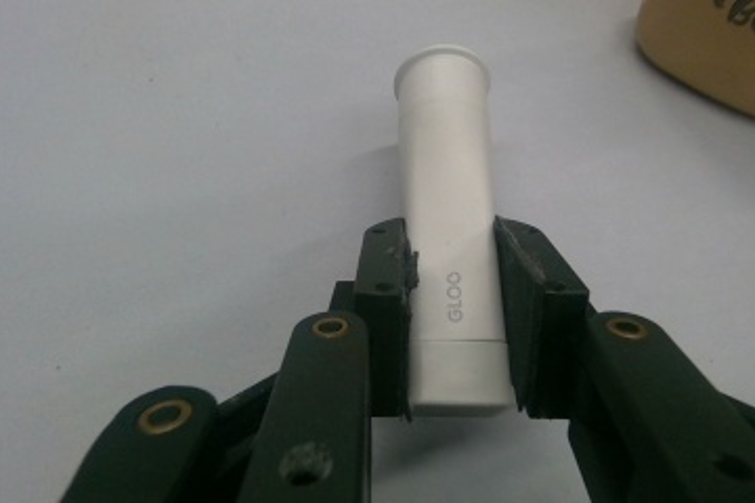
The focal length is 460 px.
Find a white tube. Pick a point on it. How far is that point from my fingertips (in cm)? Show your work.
Where the fingertips would meet: at (443, 259), depth ≈ 11.2 cm
White tube: at (449, 221), depth ≈ 8.7 cm
Ahead = object depth - fingertip depth = 8.7 - 11.2 = -2.5 cm
Right of the fingertips ≈ -0.1 cm
Down from the fingertips ≈ -0.8 cm
Straight-line distance = √(ahead² + right² + down²) = √((-2.5)² + (-0.1)² + (-0.8)²) = 2.6 cm
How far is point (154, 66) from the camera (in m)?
0.156
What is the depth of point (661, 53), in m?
0.167
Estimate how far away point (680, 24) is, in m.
0.157
